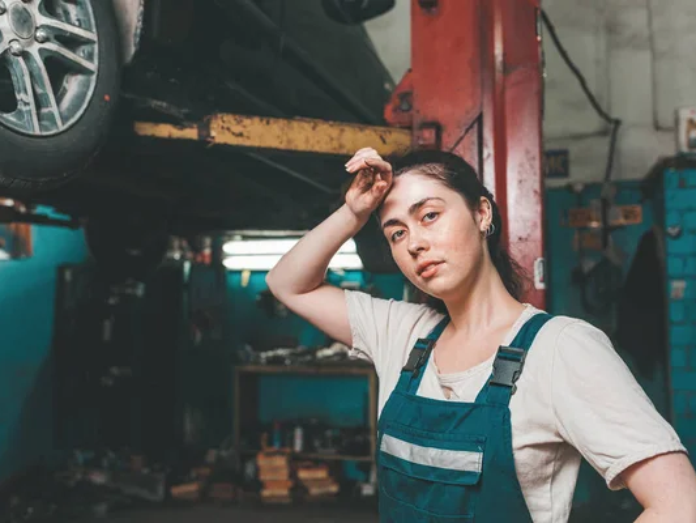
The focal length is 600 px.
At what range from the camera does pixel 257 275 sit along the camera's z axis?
633 cm

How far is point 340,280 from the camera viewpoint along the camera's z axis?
594cm

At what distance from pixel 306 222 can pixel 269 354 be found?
222 centimetres

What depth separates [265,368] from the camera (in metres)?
5.60

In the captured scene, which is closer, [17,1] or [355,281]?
[17,1]

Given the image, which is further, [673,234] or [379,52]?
[379,52]

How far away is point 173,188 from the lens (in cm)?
367

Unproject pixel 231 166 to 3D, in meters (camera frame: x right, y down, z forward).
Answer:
(-0.62, -0.50, 3.15)

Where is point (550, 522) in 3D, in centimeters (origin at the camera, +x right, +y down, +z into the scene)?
(38, 49, 112)

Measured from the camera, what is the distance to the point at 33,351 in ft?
18.4

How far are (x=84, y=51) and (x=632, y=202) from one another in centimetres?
447

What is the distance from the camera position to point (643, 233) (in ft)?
16.3

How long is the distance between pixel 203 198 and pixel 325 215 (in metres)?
0.80

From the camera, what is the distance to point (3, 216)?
3304 mm

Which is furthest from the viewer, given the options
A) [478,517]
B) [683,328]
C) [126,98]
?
[683,328]

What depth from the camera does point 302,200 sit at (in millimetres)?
3834

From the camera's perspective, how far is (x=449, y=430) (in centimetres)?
118

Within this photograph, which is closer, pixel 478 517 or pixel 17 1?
pixel 478 517

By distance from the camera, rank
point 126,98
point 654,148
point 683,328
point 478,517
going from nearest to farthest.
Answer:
point 478,517 < point 126,98 < point 683,328 < point 654,148

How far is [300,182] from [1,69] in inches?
81.9

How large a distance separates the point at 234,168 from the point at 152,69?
1.04 m

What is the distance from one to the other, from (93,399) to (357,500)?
2720mm

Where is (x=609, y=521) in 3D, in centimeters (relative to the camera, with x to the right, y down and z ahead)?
(206, 204, 471)
